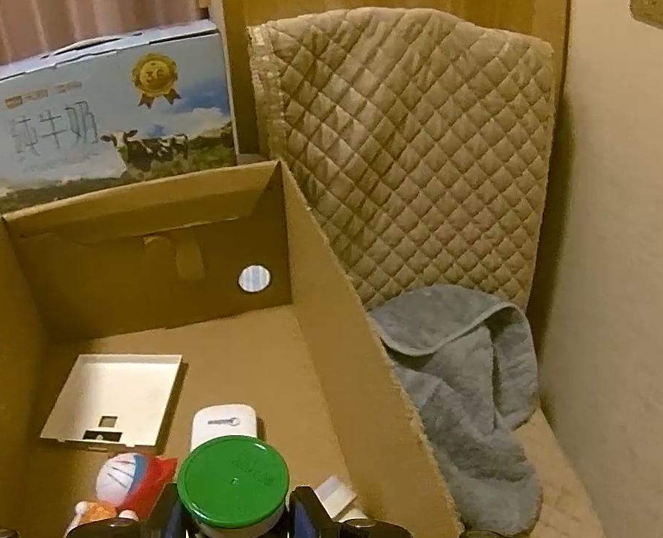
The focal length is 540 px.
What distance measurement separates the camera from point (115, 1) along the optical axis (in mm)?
1266

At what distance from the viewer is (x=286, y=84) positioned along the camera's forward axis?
650mm

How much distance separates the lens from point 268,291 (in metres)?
0.447

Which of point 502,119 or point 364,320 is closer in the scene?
point 364,320

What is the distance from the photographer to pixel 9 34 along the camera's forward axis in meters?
1.268

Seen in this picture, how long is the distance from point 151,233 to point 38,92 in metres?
0.247

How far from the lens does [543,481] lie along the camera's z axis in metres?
0.669

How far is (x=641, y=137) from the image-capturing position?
25.18 inches

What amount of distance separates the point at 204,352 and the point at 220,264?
0.227 feet

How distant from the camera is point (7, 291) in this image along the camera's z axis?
33.7 cm

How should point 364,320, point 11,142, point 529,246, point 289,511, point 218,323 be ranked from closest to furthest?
point 289,511 → point 364,320 → point 218,323 → point 11,142 → point 529,246

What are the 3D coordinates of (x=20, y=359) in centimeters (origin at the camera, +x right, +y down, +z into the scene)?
(-21.7, 5.9, 34.0)

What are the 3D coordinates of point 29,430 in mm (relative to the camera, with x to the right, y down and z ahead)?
(-206, 107, 327)

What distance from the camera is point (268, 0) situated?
642 mm

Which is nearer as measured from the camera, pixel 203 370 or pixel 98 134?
pixel 203 370

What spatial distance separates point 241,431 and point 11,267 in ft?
0.677

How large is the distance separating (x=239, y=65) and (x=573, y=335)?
25.65 inches
